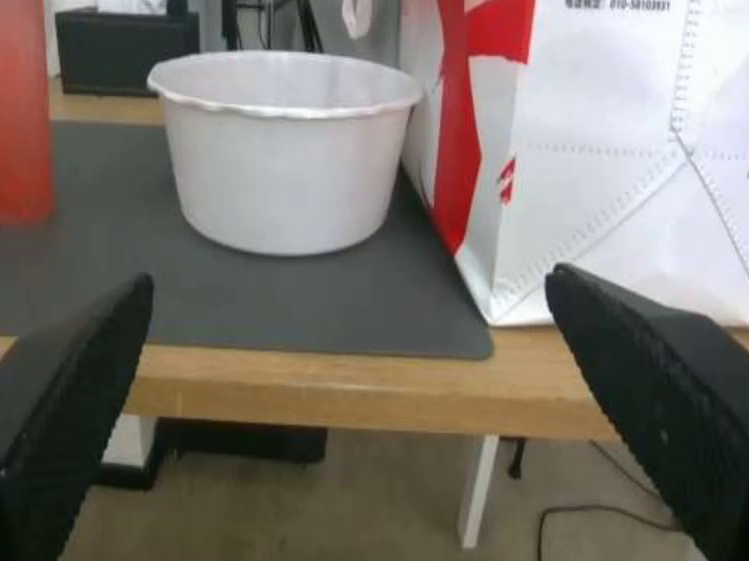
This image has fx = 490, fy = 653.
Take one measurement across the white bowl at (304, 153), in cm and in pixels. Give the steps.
Physical size ≈ 18.0 cm
Edge pixels: (171, 150), (399, 156)
Size in pixels = √((399 - 171)² + (156 - 150)²) = 228 px
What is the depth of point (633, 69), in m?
0.274
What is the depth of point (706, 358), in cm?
8.3
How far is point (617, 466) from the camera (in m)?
1.422
